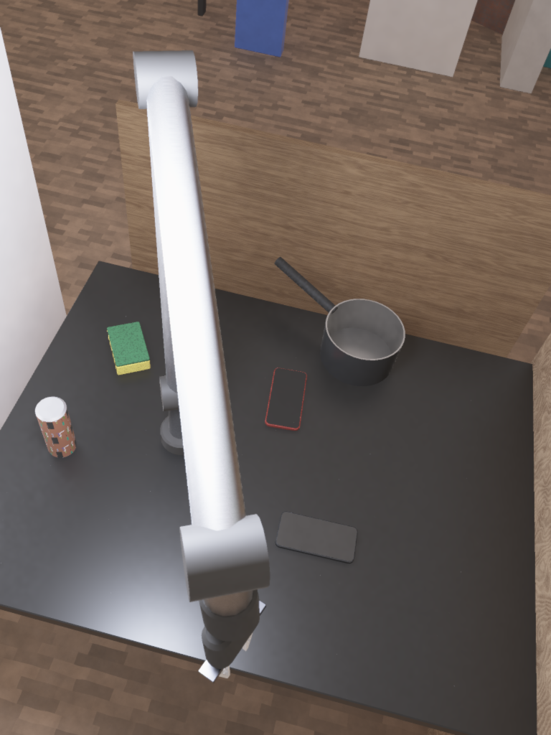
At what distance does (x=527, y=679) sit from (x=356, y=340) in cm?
74.0

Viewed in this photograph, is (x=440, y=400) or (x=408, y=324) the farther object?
(x=408, y=324)

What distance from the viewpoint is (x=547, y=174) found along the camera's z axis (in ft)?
10.19

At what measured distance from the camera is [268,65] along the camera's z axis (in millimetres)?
3456

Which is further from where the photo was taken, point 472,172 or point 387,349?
point 472,172

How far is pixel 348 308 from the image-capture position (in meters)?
1.47

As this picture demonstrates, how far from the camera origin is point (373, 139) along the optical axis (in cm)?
314.3

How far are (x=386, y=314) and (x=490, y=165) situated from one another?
199.5 cm

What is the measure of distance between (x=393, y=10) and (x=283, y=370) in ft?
8.93

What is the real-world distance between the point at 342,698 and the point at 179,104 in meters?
0.90

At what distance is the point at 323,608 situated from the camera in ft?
3.73

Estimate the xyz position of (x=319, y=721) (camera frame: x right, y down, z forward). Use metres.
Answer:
(0.108, 0.864, 1.624)

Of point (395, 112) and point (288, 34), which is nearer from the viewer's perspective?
point (395, 112)

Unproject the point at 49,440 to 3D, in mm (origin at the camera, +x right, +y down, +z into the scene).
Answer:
(-411, 132, 1208)

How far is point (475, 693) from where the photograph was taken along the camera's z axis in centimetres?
107.7

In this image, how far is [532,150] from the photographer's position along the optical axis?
321.7 cm

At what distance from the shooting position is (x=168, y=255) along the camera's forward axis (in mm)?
676
